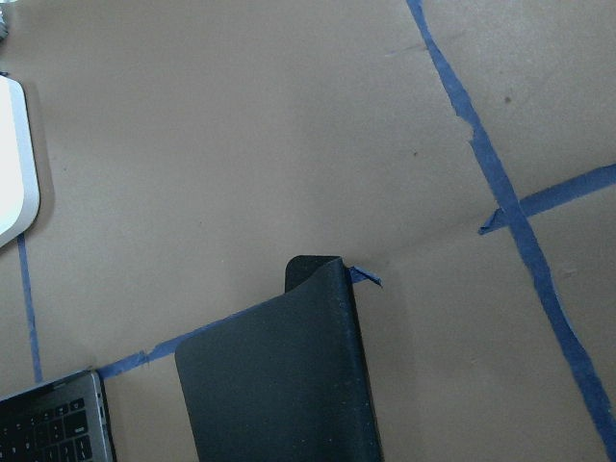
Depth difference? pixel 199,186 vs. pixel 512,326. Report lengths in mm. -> The difference in camera distance, pixel 199,186 minus pixel 512,326, is 105 millimetres.
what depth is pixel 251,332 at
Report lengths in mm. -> The picture puts pixel 251,332 at a depth of 286 millimetres.
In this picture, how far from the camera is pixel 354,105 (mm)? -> The camera is separated from pixel 354,105 by 280 millimetres.
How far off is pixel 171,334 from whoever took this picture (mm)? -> From where the picture was taken, pixel 171,334 is about 323 millimetres away.
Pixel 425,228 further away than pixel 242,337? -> No.
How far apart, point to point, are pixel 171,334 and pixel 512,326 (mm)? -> The distance separating pixel 171,334 and pixel 512,326 is roughly 226 millimetres.
